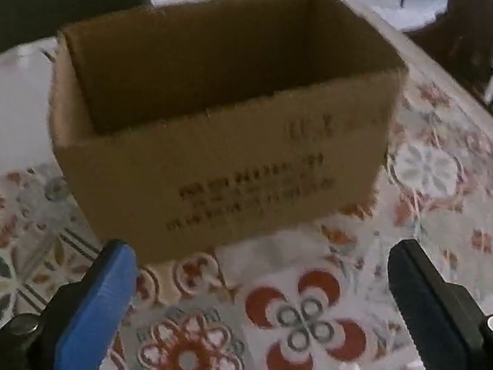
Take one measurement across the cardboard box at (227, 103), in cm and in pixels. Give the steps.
Physical span ≈ 19.9 cm
Opposite edges: (204, 0), (258, 234)
Span in pixels = √((258 - 204)² + (234 - 0)²) = 240 px
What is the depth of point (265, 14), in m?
0.345
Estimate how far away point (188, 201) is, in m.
0.264
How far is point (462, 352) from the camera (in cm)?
6.3
